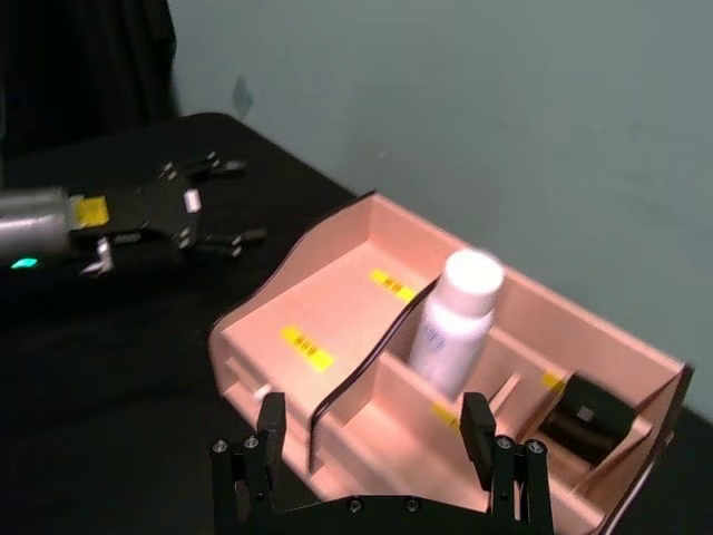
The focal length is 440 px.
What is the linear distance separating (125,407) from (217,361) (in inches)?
3.83

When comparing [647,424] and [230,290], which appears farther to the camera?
[230,290]

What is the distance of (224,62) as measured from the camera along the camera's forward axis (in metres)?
0.771

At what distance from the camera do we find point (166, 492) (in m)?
0.325

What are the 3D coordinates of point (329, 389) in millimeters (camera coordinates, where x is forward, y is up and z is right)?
(310, -86, -18)

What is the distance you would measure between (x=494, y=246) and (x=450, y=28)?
24.4 centimetres

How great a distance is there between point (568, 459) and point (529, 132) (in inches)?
12.09

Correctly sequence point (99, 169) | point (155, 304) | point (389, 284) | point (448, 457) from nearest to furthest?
point (448, 457), point (389, 284), point (155, 304), point (99, 169)

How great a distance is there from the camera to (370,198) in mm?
403

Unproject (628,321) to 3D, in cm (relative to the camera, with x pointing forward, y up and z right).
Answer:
(44.4, -5.5, 28.1)

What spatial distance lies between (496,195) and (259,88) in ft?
1.486

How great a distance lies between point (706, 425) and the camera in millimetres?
406

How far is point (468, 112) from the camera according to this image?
1.554 feet

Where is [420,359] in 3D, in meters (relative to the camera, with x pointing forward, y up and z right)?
(0.298, -0.062, 0.045)

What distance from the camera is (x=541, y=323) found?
0.338 meters

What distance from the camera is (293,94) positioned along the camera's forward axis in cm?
67.4

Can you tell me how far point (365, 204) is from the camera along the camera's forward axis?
403 mm

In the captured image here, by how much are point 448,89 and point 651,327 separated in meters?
0.321

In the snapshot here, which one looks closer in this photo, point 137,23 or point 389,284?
point 389,284

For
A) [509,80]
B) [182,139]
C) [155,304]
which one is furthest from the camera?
[182,139]

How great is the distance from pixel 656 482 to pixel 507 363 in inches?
7.45

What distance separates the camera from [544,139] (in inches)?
16.82

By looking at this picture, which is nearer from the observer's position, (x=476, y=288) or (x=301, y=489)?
(x=476, y=288)
